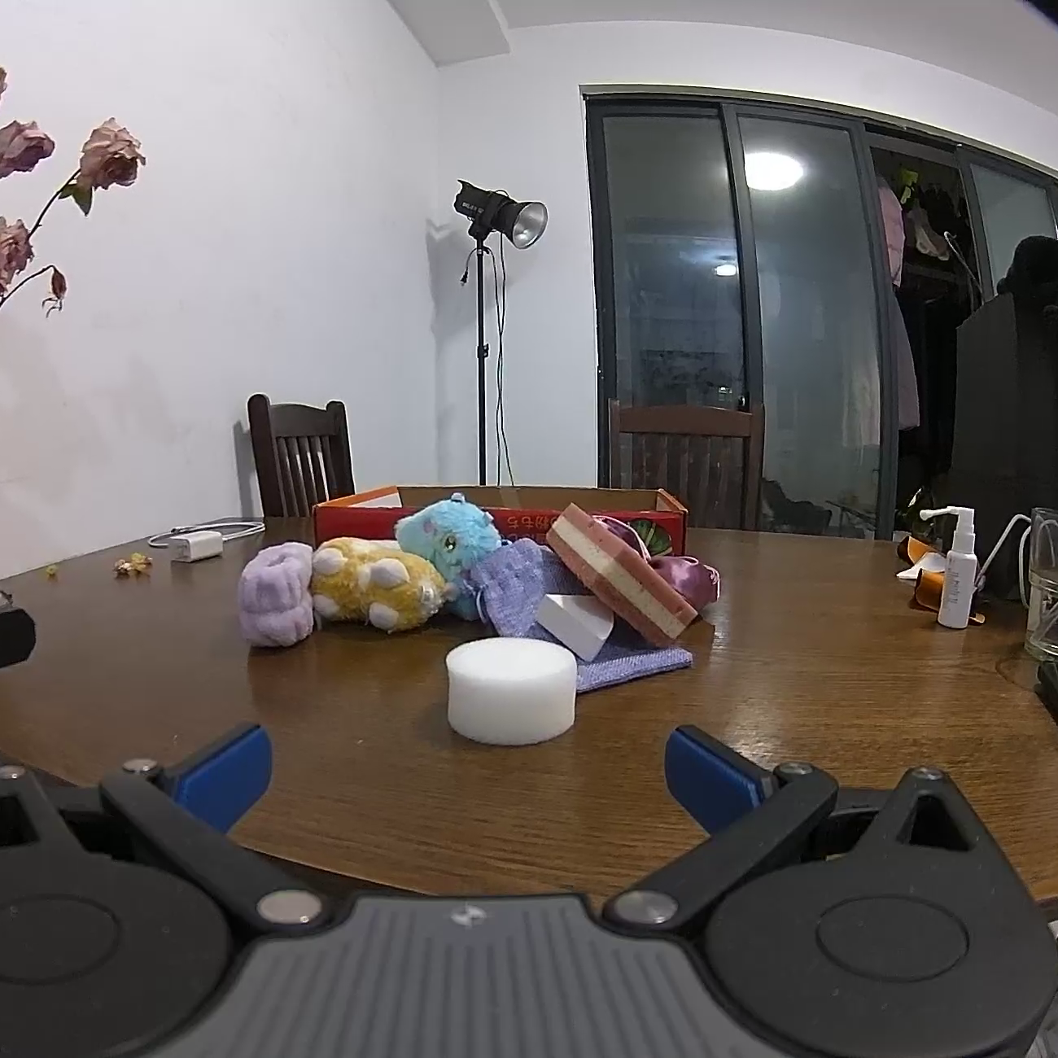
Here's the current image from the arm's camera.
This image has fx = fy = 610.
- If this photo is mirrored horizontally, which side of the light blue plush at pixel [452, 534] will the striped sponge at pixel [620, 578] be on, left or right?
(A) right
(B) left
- B
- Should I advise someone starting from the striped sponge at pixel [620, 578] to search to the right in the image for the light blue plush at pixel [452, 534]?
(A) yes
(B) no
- B
